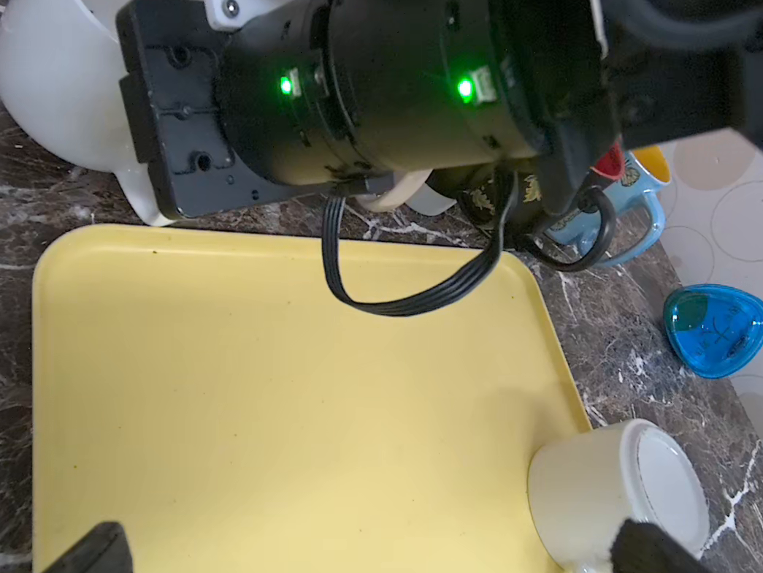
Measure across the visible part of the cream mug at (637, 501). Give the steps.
Actual size: about 10.8 cm
Edges: (551, 556), (692, 466)
Size in pixels = sqrt((692 - 551)^2 + (556 - 466)^2) = 167 px
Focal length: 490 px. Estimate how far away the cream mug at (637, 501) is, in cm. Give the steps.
Distance = focal length * actual size / size in pixels = 490 * 10.8 / 167 = 31.7 cm
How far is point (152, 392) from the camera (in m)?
0.242
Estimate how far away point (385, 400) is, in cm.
31.7
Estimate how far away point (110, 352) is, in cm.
23.9
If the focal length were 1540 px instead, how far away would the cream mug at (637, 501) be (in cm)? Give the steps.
Distance = focal length * actual size / size in pixels = 1540 * 10.8 / 167 = 99.6 cm
